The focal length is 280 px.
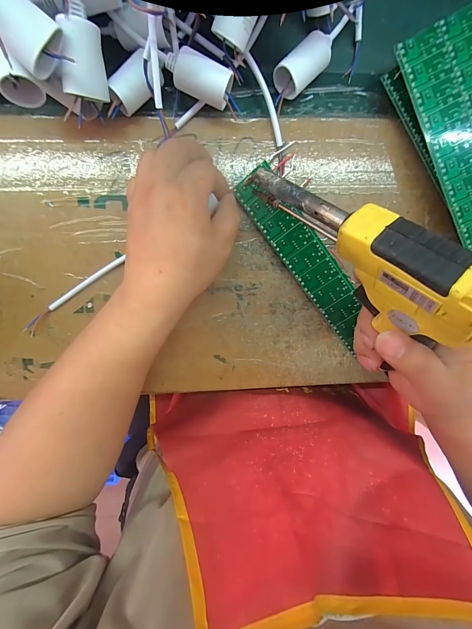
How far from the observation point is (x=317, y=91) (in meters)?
0.257

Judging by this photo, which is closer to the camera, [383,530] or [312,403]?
[383,530]

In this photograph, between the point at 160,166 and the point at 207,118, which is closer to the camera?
the point at 160,166

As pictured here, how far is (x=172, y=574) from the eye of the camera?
174 millimetres

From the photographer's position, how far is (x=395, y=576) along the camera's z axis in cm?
18.6

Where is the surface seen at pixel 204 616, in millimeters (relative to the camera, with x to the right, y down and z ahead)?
(-17, 169, 155)

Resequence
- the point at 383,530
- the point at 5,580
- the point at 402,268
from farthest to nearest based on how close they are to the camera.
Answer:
1. the point at 383,530
2. the point at 5,580
3. the point at 402,268

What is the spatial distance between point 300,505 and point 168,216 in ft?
0.711

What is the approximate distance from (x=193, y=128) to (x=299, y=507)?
31.8cm

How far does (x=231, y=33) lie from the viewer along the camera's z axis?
0.201 metres

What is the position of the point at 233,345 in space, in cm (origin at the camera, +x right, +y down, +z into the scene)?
(-0.3, 3.2, 28.7)

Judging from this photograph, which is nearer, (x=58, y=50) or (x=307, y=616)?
(x=307, y=616)

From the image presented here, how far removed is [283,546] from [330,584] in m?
0.049

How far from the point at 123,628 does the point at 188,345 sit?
19.5 cm

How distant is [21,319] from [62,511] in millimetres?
174

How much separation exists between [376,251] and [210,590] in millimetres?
220

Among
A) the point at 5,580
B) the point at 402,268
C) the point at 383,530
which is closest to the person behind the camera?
the point at 402,268

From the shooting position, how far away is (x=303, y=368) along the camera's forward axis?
11.62 inches

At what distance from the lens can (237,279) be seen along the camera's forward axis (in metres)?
0.276

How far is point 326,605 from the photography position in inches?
6.91

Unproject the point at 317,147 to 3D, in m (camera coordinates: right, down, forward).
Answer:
(0.076, -0.158, 0.261)

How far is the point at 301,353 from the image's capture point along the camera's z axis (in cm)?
29.3

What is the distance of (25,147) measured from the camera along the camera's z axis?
0.246m
